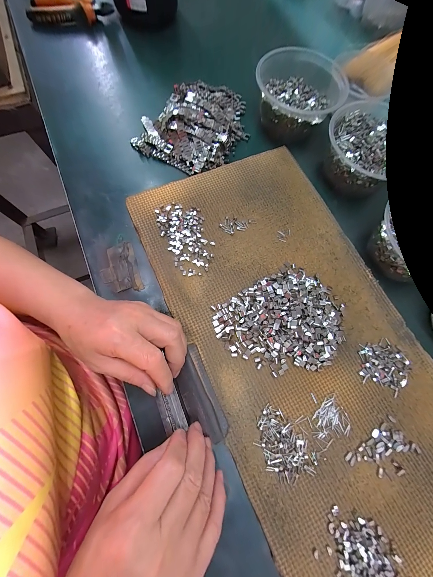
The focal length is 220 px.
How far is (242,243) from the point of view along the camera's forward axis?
0.294 meters

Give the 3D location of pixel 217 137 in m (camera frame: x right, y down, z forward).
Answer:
(0.002, -0.224, 0.320)

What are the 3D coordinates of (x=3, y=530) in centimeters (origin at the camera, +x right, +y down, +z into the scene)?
(-12.3, 14.1, 12.5)

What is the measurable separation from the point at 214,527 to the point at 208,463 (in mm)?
39

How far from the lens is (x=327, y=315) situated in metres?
0.266

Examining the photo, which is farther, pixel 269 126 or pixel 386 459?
pixel 269 126

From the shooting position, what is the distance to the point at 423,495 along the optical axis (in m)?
0.224

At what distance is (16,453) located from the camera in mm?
143

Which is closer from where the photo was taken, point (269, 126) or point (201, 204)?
point (201, 204)

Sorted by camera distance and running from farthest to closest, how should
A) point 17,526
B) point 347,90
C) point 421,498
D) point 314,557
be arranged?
1. point 347,90
2. point 421,498
3. point 314,557
4. point 17,526

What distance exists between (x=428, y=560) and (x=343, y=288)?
0.277m

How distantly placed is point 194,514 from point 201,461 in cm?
3.1

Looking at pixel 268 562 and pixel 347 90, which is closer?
pixel 268 562

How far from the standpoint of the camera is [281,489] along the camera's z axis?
0.219m

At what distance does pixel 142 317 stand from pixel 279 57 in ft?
1.404

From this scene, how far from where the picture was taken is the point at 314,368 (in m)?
0.251

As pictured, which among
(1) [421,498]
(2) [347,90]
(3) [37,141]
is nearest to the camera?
(1) [421,498]

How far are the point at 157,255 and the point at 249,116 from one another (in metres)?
0.299

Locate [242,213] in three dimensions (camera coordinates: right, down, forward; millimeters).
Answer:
(37, -105, 304)

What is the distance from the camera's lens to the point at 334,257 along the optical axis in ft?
0.973

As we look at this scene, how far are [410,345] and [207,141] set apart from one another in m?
0.387

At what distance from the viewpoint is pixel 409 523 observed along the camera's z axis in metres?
0.216

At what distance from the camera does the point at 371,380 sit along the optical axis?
0.252 m
